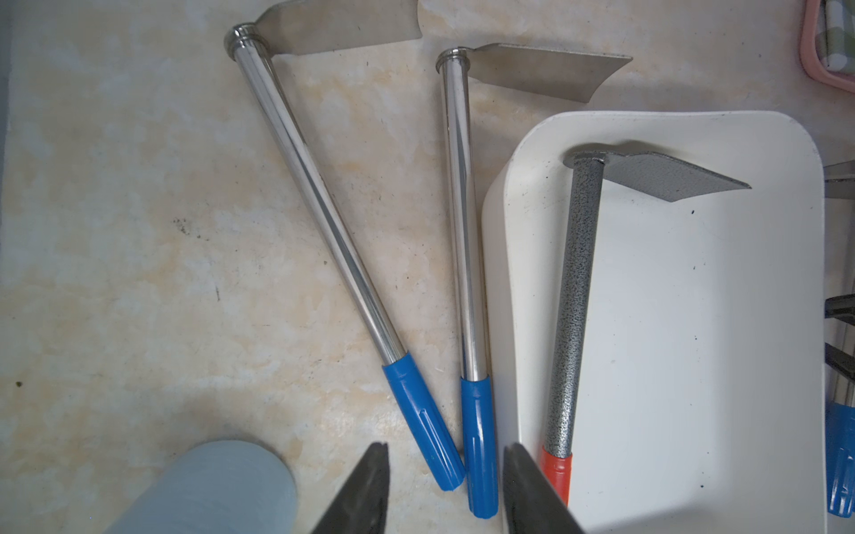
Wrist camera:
### With x counting up from the image's left edge, would assigning the blade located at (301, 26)'s x to the speckled rough-coated shaft by mistake give an x that is too small or too large?
Too small

### Would a coin placed midway between the speckled rough-coated shaft and the blade be on the right of the blade in the photo?
Yes

### With y growing downward, would a filter keeping objects whose y is smaller than the y of the blade keep the speckled rough-coated shaft?
No

